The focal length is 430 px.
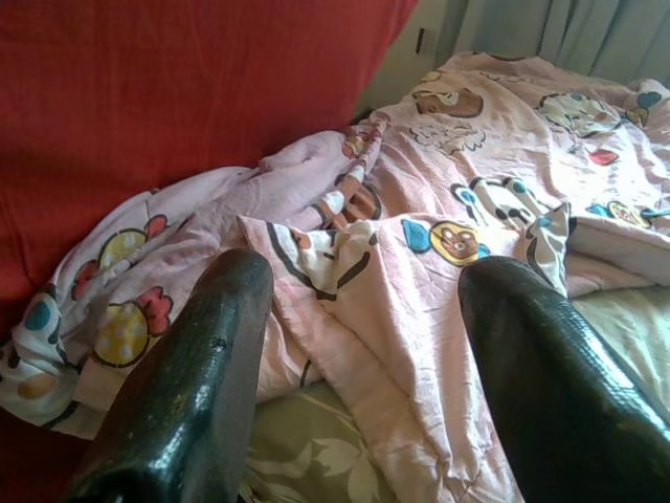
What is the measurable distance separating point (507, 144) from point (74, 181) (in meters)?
0.777

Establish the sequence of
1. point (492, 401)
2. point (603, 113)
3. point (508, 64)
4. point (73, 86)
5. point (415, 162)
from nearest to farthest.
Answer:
point (492, 401) → point (73, 86) → point (415, 162) → point (603, 113) → point (508, 64)

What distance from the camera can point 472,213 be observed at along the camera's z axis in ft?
2.211

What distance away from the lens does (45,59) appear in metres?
0.311

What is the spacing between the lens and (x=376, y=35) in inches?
26.58

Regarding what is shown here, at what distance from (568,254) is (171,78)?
552 mm

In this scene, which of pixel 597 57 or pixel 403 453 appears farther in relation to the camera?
pixel 597 57

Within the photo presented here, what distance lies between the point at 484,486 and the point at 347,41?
583mm

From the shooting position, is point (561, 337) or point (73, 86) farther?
point (73, 86)

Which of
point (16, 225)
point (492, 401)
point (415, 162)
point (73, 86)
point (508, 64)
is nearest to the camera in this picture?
point (492, 401)

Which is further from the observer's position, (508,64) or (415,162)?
(508,64)

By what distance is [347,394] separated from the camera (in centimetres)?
41.5

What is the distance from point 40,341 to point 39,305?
36 millimetres

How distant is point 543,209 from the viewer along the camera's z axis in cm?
71.0

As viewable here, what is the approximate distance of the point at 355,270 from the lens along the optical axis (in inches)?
18.18

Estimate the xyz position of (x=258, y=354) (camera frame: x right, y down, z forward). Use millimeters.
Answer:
(-16, 22, 90)

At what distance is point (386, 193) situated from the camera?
26.55 inches

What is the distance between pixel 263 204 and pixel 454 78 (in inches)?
32.53

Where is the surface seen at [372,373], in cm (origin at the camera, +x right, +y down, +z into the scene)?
(3.7, 12.1, 41.5)

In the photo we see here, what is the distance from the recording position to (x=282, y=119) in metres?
0.644

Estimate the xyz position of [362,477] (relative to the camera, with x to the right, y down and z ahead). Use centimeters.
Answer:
(2.7, 21.4, 39.6)

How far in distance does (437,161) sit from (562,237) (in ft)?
0.947

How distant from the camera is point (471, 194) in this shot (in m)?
0.716
